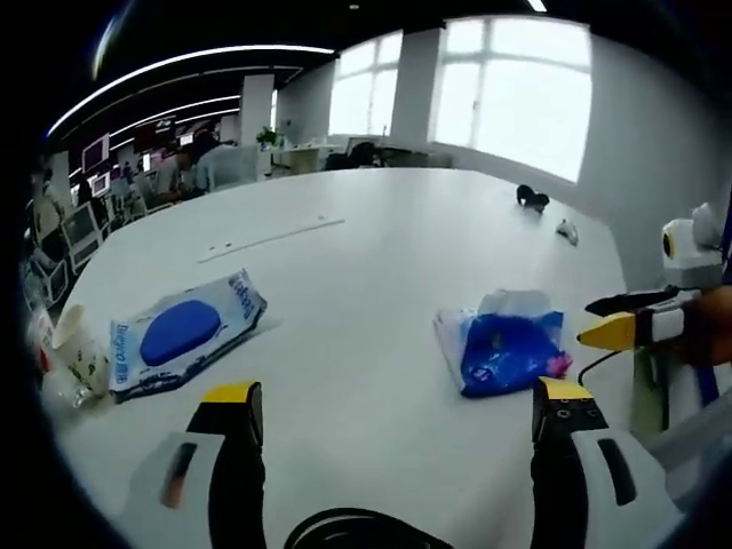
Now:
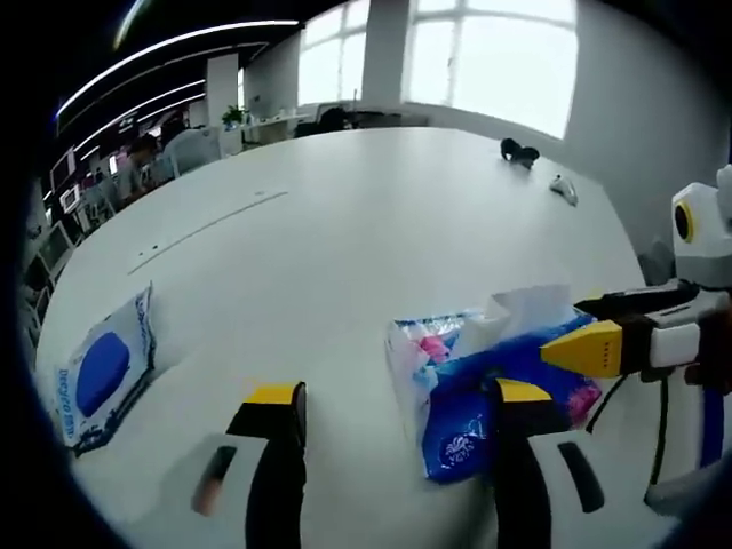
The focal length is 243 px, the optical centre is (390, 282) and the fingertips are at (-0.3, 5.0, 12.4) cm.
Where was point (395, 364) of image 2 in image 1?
[441, 332]
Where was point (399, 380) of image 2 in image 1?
[444, 340]
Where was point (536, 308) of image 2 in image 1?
[528, 303]
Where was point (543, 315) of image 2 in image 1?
[530, 308]
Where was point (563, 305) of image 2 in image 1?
[546, 305]
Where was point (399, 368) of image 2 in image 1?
[445, 334]
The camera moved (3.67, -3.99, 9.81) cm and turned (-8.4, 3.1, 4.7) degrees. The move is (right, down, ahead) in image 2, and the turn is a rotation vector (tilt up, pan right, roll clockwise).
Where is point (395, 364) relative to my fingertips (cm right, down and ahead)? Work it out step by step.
Same point in image 1: (441, 332)
Lens distortion: small
Corrected for the turn = (441, 332) rotated by (8.4, -3.1, -4.7) degrees = (429, 292)
Parallax in y = 292 - 364 = -72 px
Pixels from centre = 292 - 282 = 10 px
Depth = (focal length × move down - pixels from centre × move ahead) / parallax = (243 × (-3.99) - 10 × 9.81) / (-72) = (-969.57 - 98.1) / (-72) = -1067.67 / (-72) = 14.8 cm
Right of the camera ≈ 0.3 cm
Down from the camera ≈ 5.2 cm
From the fingertips = (right, down, depth) - fingertips = (0.3, 5.2, 14.8) - (-0.3, 5.0, 12.4) = (0.6, 0.2, 2.4) cm
Between the fingers? no
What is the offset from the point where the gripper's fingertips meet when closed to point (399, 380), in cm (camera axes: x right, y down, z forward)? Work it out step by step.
Same point in image 1: (444, 340)
Lens distortion: small
Corrected for the turn = (444, 340) rotated by (8.4, -3.1, -4.7) degrees = (432, 299)
Parallax in y = 299 - 380 = -81 px
Pixels from centre = 299 - 282 = 17 px
Depth = (focal length × move down - pixels from centre × move ahead) / parallax = (243 × (-3.99) - 17 × 9.81) / (-81) = (-969.57 - 166.77) / (-81) = -1136.34 / (-81) = 14.0 cm
Right of the camera ≈ 0.6 cm
Down from the camera ≈ 6.0 cm
From the fingertips = (right, down, depth) - fingertips = (0.6, 6.0, 14.0) - (-0.3, 5.0, 12.4) = (0.9, 1.0, 1.6) cm
Between the fingers? no
